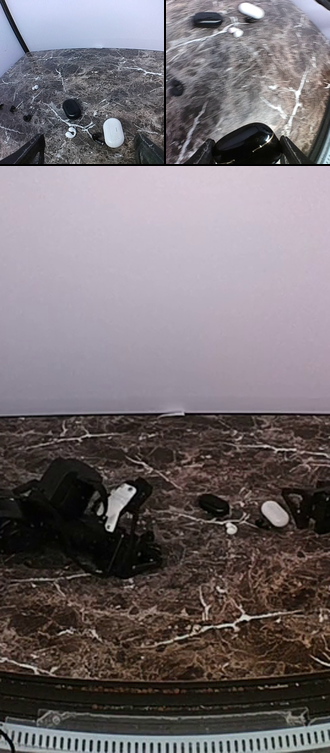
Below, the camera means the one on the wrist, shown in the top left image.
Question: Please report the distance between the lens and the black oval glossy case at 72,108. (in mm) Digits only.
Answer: 289

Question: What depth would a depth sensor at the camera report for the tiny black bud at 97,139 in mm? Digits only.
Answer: 232

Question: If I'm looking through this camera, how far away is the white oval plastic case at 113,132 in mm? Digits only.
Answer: 212

